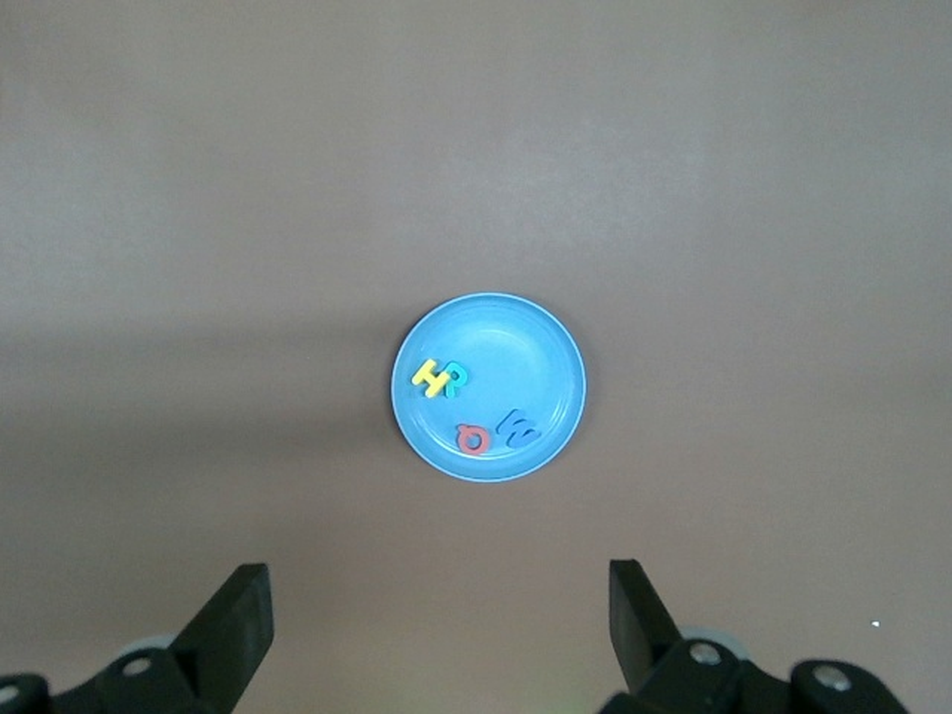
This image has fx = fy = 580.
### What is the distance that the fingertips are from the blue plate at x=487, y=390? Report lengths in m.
0.442

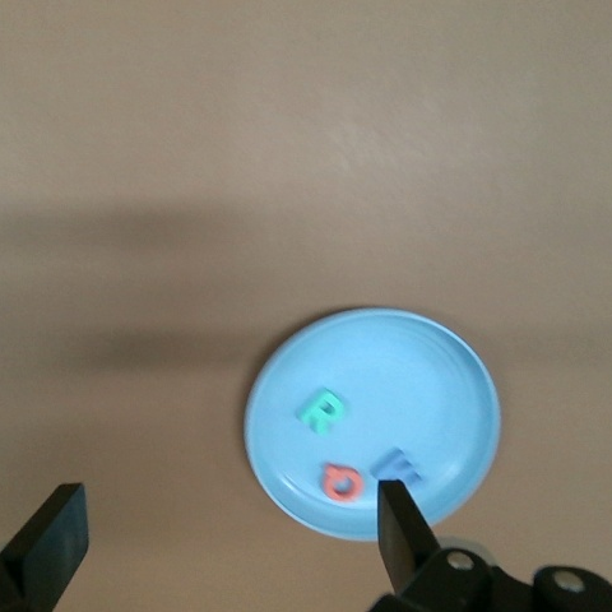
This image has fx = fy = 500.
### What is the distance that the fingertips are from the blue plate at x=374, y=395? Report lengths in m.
0.254

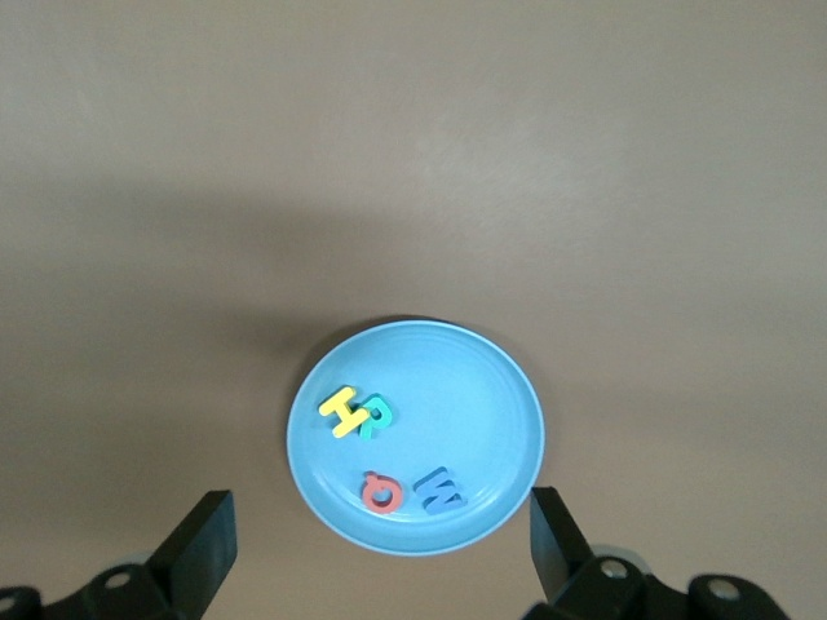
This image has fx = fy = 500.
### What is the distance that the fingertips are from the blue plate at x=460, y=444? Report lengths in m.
0.252

